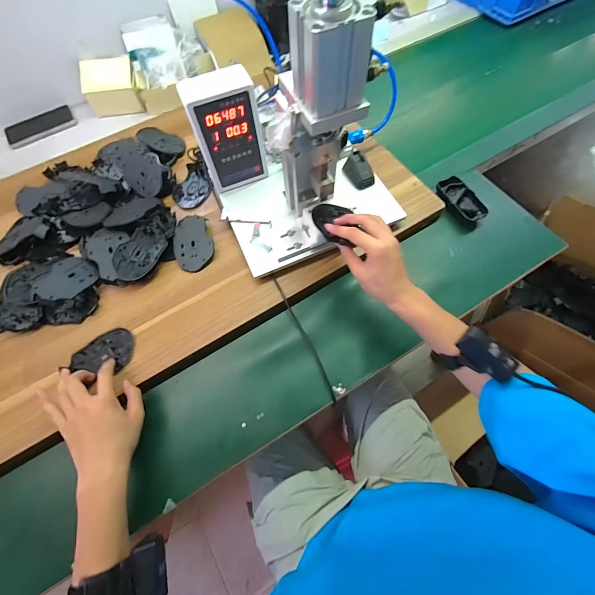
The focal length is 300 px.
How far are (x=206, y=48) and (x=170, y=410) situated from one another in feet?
2.92

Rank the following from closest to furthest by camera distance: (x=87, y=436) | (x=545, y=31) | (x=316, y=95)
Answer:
(x=316, y=95) → (x=87, y=436) → (x=545, y=31)

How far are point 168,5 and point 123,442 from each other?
990 mm

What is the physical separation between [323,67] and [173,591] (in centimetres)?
138.5

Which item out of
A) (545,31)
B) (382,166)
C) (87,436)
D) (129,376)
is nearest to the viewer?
(87,436)

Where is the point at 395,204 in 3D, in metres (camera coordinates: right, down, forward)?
(0.183, -0.173, 0.561)

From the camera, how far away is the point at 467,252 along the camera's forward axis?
22.76 inches

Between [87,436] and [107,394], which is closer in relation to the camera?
[87,436]

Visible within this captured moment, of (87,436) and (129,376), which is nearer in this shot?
(87,436)

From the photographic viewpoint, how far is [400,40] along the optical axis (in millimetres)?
861

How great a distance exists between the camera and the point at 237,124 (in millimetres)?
496

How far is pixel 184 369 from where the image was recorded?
499 mm

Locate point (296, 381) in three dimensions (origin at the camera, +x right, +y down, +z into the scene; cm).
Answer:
(-0.2, 13.7, 49.3)

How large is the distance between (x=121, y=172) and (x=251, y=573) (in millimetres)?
1274

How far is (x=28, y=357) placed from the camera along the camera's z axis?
49.5cm

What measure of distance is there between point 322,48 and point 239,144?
11.31 inches

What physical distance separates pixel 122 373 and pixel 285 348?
0.865ft

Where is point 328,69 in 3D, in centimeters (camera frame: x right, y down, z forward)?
(3.0, -21.7, 28.6)

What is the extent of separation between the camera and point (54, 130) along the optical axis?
0.77 m

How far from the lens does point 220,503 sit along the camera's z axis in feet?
3.53

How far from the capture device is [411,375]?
1220 mm

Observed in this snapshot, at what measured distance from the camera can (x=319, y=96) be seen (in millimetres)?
305

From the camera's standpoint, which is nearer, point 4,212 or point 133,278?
point 133,278
